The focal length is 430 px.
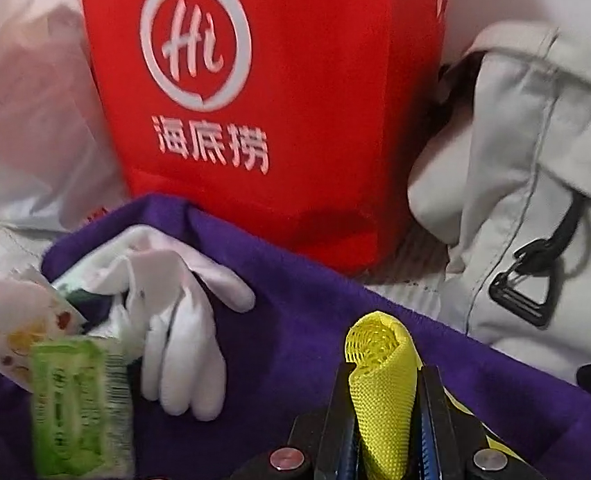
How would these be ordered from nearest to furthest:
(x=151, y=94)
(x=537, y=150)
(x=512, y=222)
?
(x=537, y=150) → (x=512, y=222) → (x=151, y=94)

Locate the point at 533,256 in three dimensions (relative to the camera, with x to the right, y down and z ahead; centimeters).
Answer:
(10.4, 0.6, 16.8)

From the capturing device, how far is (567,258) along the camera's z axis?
0.157 meters

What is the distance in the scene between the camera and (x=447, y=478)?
0.068m

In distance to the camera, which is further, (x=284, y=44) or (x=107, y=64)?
(x=107, y=64)

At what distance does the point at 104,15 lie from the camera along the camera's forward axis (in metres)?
0.242

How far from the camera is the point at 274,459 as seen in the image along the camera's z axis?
0.256 ft

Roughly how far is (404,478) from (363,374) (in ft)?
0.092

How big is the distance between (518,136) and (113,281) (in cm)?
20.5

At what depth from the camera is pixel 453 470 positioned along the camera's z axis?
0.070 metres

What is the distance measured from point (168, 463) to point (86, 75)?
0.313 metres

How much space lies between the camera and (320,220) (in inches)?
10.13

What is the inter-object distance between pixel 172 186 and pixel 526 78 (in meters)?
0.248

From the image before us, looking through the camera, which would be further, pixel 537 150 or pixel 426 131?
pixel 426 131

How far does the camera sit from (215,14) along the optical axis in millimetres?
205

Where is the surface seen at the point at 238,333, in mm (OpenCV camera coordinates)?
(-36, 56, 256)

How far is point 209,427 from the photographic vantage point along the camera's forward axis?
0.210m

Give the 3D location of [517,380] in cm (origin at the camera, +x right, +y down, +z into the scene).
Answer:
(10.7, 6.9, 18.1)

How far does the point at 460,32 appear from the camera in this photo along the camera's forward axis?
25.8cm

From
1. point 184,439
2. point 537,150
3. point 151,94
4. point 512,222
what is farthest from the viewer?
point 151,94

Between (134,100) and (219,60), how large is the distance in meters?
0.090

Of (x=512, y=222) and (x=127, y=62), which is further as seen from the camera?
(x=127, y=62)

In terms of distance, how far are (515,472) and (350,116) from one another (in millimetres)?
181
